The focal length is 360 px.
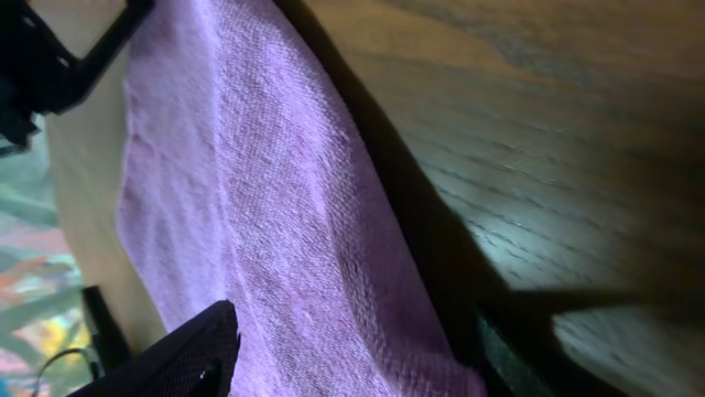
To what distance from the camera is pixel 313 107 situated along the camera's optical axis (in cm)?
11.2

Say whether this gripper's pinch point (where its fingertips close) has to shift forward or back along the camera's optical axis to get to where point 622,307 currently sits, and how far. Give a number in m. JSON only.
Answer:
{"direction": "back", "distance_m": 0.022}

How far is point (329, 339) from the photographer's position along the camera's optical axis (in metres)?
0.127

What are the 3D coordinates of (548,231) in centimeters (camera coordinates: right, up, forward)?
(4.5, -0.8, 8.1)

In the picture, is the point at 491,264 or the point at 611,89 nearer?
the point at 611,89

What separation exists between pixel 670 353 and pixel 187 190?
218mm

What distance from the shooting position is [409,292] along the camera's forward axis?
9.9 cm

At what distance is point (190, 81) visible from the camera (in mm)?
191

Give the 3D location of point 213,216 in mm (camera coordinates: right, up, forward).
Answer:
(-73, -11, 193)

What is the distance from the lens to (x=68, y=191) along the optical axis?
58.3 cm

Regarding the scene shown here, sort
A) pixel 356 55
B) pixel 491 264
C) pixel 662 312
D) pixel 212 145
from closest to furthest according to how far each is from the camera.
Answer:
1. pixel 662 312
2. pixel 491 264
3. pixel 356 55
4. pixel 212 145

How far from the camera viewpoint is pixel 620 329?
7.4 centimetres

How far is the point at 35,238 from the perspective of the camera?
0.980m

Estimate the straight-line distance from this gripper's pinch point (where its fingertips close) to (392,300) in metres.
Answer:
0.014

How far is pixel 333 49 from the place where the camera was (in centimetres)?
11.9

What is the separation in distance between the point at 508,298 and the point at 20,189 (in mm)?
1210

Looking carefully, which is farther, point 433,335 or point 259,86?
point 259,86

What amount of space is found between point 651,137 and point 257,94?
0.116m

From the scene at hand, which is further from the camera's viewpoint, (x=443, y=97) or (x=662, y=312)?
(x=443, y=97)

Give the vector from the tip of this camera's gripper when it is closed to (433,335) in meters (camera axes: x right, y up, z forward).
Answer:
(0.023, -0.003, 0.003)

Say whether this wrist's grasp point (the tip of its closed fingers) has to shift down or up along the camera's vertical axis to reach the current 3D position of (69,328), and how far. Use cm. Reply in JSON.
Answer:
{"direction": "down", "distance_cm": 39.1}

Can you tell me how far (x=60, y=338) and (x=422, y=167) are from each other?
4.875 ft

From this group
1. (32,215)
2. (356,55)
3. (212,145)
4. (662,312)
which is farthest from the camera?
(32,215)

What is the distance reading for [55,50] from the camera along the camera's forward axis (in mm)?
188

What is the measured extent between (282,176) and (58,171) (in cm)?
70.4

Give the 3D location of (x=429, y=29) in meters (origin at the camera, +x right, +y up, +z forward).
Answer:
(0.021, 0.044, 0.094)

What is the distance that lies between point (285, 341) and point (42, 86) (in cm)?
18.1
